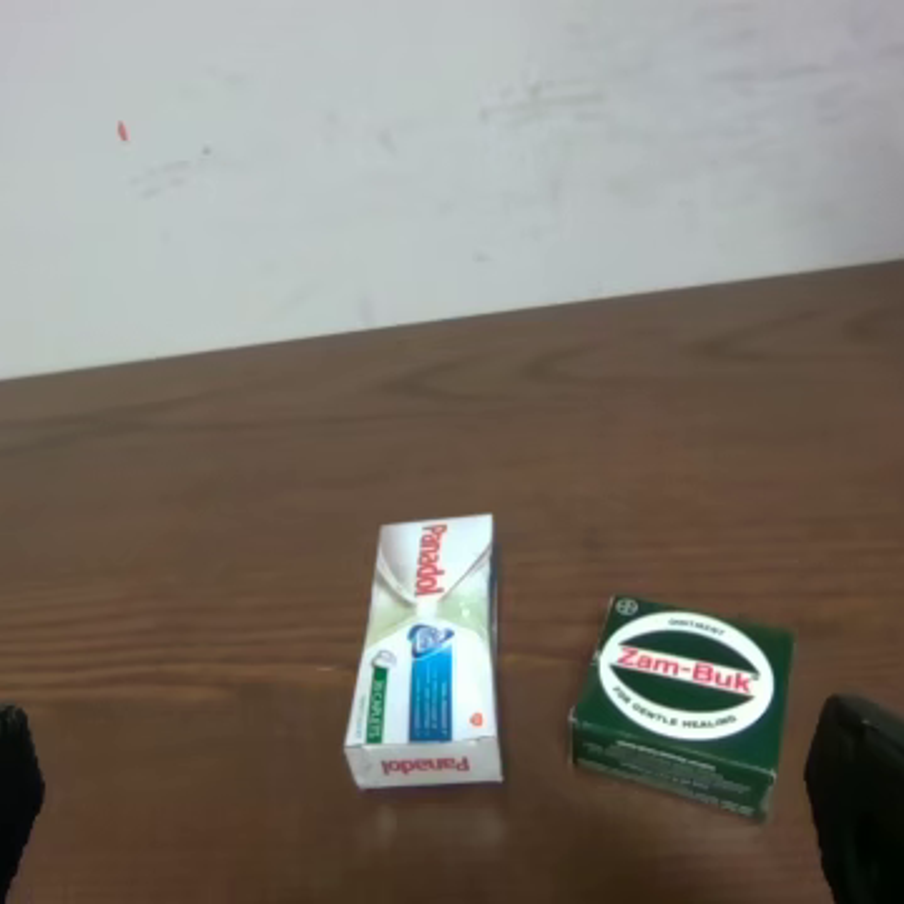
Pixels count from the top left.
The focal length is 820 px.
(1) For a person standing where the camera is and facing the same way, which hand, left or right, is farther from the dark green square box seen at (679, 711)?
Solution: left
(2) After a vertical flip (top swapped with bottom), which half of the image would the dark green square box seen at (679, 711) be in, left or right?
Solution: right
